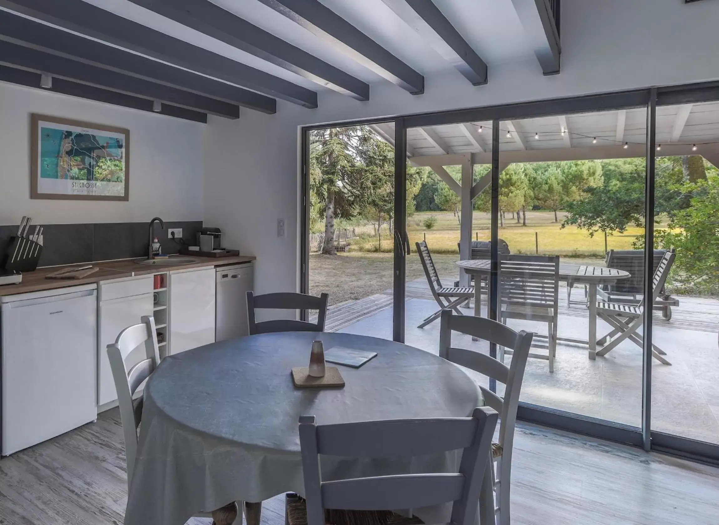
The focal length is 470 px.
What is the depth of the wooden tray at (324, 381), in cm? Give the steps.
Endpoints: (291, 377), (342, 377)
True span ≈ 18.5 cm
Apparent span = 342 − 291 = 51 px
Distance from the camera = focal length × true span / apparent span = 470 × 18.5 / 51 = 170.5 cm
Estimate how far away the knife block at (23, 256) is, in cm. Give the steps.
Endpoints: (25, 237), (19, 272)
True span ≈ 24.9 cm
Apparent span = √((25 − 19)² + (272 − 237)²) = 36 px
Distance from the camera = focal length × true span / apparent span = 470 × 24.9 / 36 = 325.1 cm
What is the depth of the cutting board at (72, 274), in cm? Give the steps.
Endpoints: (45, 278), (98, 270)
True span ≈ 36.1 cm
Apparent span = √((98 − 45)² + (278 − 270)²) = 54 px
Distance from the camera = focal length × true span / apparent span = 470 × 36.1 / 54 = 314.2 cm
